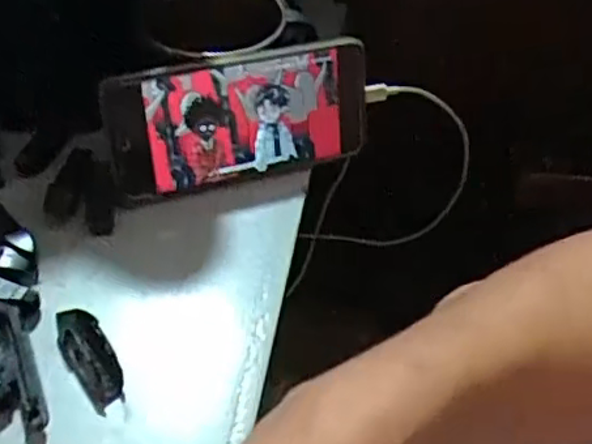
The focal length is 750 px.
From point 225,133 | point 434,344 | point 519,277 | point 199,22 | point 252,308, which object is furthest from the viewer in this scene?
point 199,22

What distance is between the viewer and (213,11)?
491 millimetres

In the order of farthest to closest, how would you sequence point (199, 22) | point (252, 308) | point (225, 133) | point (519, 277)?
point (199, 22) > point (225, 133) > point (252, 308) > point (519, 277)

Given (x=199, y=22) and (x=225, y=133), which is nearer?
(x=225, y=133)

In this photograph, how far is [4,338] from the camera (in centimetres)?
35.5

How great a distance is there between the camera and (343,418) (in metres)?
0.256

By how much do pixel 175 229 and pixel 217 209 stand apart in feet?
0.092

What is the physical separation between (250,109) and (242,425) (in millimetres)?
186

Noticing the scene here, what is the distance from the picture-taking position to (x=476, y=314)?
31.5 cm

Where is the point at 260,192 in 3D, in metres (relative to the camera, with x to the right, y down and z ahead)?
(-0.022, -0.018, 0.457)

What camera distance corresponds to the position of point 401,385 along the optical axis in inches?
10.71

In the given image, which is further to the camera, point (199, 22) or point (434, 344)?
point (199, 22)

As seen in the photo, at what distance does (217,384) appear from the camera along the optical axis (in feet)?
1.195

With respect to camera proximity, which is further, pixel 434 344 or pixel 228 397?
pixel 228 397

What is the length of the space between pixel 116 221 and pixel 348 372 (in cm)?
20.1

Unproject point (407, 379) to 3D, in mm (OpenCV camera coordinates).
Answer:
(41, 58, 276)

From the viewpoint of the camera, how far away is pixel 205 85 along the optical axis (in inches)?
16.65

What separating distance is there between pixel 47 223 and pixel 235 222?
0.109m

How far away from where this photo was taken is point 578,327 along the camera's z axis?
321 millimetres

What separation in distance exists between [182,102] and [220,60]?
0.107 feet

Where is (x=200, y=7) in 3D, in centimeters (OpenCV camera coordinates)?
(-6.3, -14.1, 48.9)

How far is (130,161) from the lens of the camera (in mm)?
431

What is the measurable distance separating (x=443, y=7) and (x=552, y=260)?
0.569 feet
